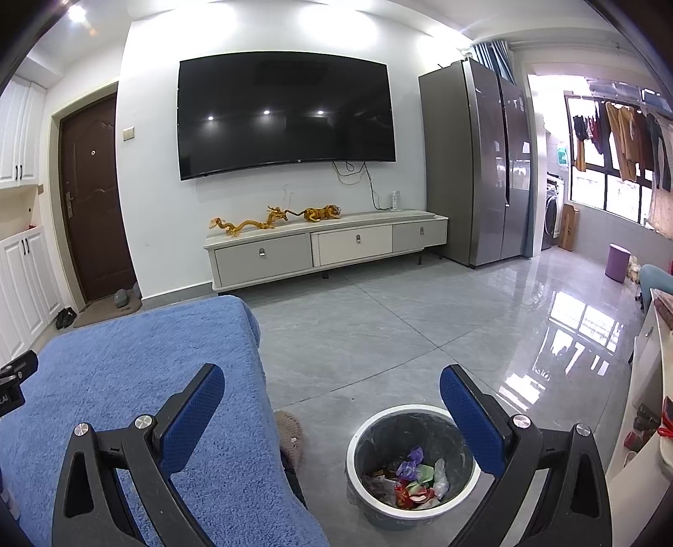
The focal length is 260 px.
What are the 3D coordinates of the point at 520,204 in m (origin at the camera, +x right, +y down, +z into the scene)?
(1.737, -0.818, 1.819)

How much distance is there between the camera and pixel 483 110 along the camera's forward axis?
1.31 m

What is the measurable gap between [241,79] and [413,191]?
1.64 metres

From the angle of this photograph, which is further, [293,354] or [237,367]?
[293,354]

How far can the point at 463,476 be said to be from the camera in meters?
0.35

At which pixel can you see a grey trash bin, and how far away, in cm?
(366, 446), 42.7 cm

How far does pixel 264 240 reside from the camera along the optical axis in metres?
1.44

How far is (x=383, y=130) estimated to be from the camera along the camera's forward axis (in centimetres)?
165.6

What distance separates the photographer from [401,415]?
46.8 centimetres

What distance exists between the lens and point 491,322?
1177 millimetres

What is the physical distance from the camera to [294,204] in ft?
5.58

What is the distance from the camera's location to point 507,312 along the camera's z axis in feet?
4.13

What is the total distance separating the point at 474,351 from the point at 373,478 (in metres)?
0.78

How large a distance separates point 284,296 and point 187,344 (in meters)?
1.25

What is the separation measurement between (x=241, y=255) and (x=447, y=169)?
1.70m

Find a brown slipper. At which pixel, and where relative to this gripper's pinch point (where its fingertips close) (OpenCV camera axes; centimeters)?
(290, 434), offset (-11.4, 34.6, 49.5)

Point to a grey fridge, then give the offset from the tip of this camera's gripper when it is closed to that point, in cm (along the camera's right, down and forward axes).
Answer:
(480, 164), offset (107.7, -97.4, 136.3)

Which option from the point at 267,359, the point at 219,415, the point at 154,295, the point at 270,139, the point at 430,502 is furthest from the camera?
the point at 154,295

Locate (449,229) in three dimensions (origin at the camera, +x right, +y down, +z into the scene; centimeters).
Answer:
(98.4, -53.7, 196.5)

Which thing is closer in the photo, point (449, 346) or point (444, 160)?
point (449, 346)
